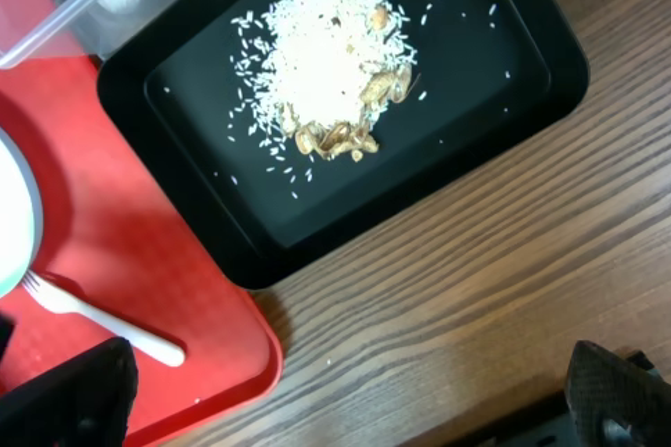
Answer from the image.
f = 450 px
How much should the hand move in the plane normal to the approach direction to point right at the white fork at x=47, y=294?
263 millimetres left, then 167 millimetres down
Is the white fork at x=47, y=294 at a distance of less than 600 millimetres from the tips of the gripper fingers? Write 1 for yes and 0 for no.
1
